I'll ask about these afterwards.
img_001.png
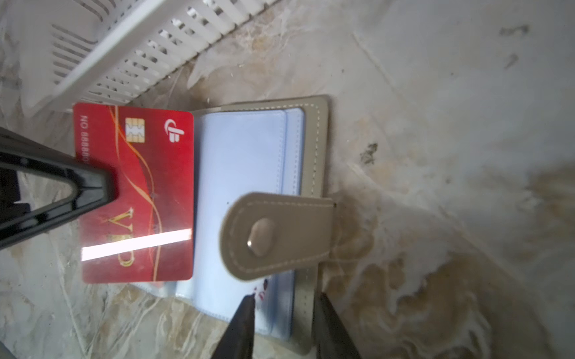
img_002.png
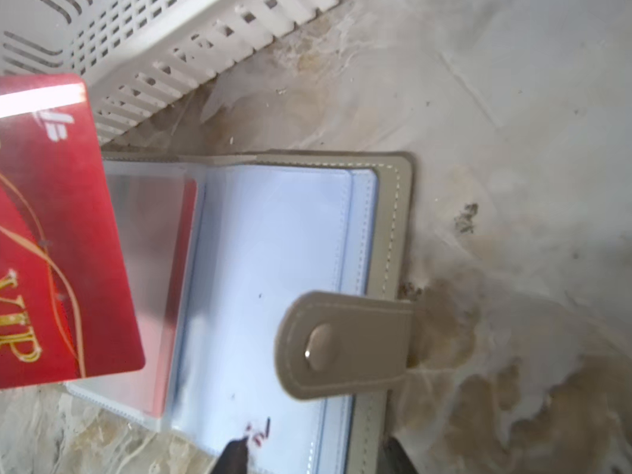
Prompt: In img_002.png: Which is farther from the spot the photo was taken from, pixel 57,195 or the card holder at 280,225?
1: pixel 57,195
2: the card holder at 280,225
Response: 2

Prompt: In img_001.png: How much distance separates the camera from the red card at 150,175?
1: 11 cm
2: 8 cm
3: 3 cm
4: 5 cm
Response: 1

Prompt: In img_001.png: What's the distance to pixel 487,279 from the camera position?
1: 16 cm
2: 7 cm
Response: 2

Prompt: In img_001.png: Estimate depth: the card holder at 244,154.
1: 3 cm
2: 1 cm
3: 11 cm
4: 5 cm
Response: 3

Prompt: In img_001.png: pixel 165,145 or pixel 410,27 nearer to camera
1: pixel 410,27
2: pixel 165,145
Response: 1

